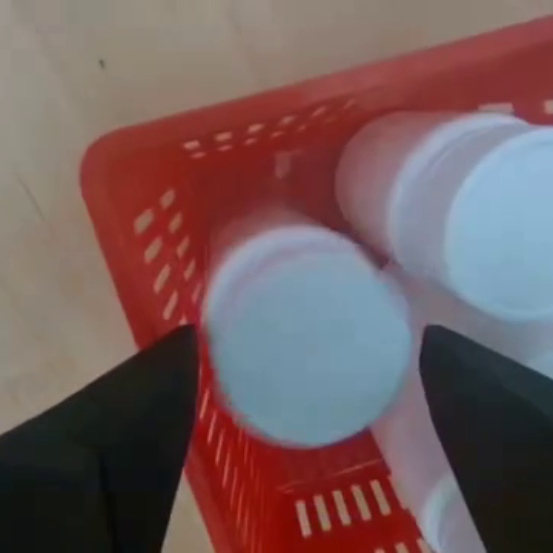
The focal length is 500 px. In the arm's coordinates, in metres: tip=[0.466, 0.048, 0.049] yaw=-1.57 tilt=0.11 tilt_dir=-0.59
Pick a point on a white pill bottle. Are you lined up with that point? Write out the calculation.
White pill bottle: at (306, 331)
Where the gripper would land: (306, 363)
Offset right in the picture ≈ -0.002 m
Offset up in the picture ≈ 0.012 m
Picture right, in the arm's axes = (cos(yaw), sin(yaw)) = (cos(-1.57), sin(-1.57)) = (0.001, -1.000)
Picture up, in the arm's axes = (-sin(yaw), cos(yaw)) = (1.000, 0.001)
Move = offset right × picture right + offset up × picture up = -0.002 × (0.001, -1.000) + 0.012 × (1.000, 0.001) = (0.012, 0.002) m
New position = tip + move = (0.466, 0.048) + (0.012, 0.002) = (0.478, 0.050) m
Length of the move = √(0.012² + 0.002²) = 0.012 m
Lined up (within 0.02 m)? 0.012 < 0.02, so yes
